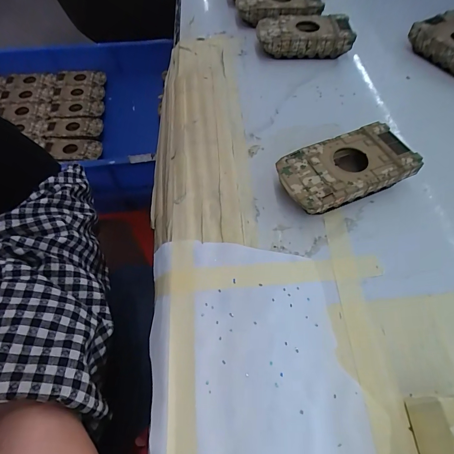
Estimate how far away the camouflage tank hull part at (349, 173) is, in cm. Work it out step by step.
Edge pixels: (285, 190), (405, 145)
Actual size ≈ 9.5 cm
Size in the image = √((405 − 285)² + (190 − 145)²) = 128 px
Focal length ≈ 320 px
Distance from the camera = focal length × actual size / size in the image = 320 × 9.5 / 128 = 23.8 cm
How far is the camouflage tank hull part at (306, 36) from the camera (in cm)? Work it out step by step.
Edge pixels: (257, 38), (356, 36)
Actual size ≈ 10.5 cm
Size in the image = √((356 − 257)² + (38 − 36)²) = 99 px
Distance from the camera = focal length × actual size / size in the image = 320 × 10.5 / 99 = 33.9 cm
